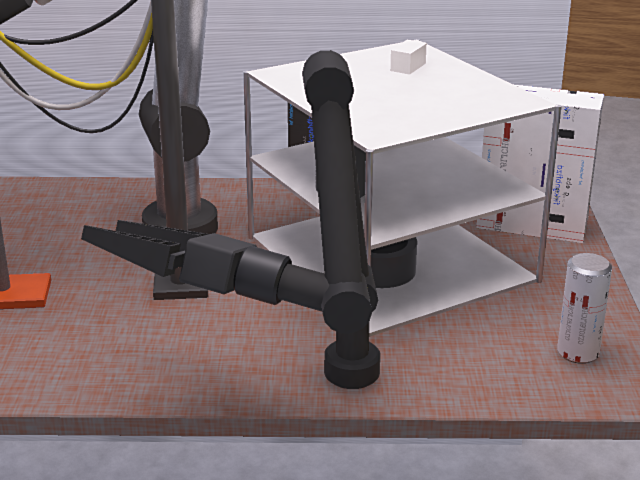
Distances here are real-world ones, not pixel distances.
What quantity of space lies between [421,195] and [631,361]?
1.152ft

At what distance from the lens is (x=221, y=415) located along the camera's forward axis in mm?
1291

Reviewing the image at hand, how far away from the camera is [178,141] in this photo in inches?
56.40

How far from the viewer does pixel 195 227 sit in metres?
1.645

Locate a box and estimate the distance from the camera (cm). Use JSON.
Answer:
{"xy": [531, 158], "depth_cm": 163.3}

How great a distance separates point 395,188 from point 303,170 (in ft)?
0.463

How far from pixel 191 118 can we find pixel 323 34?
20.72 inches

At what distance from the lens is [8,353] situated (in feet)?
4.607

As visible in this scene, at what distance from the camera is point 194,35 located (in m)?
1.537

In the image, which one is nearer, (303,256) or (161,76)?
(161,76)

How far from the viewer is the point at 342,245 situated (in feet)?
3.819

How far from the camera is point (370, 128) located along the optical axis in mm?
1373

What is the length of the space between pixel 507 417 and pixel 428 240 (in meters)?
0.433

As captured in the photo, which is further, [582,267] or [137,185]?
[137,185]

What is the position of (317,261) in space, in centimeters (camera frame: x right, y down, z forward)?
(-0.4, 3.1, 160.6)

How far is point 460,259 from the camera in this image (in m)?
1.613

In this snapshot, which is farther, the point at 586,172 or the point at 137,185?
the point at 137,185

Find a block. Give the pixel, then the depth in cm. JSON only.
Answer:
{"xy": [408, 57], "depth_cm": 153.8}

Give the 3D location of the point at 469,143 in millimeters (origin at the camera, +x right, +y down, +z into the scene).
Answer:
(288, -186, 2119)
